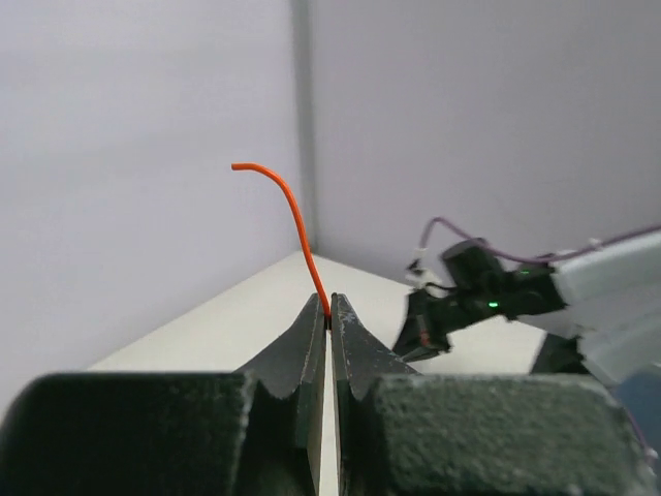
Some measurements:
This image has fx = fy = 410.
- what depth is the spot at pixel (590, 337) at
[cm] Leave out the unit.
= 57.7
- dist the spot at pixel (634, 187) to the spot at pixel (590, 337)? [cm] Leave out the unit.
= 33.0
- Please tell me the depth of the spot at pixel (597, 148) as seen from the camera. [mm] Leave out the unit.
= 734
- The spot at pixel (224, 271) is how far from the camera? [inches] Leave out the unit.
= 40.1
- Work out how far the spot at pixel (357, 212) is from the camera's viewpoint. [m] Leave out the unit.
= 1.126
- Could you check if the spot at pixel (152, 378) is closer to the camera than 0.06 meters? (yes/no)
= yes
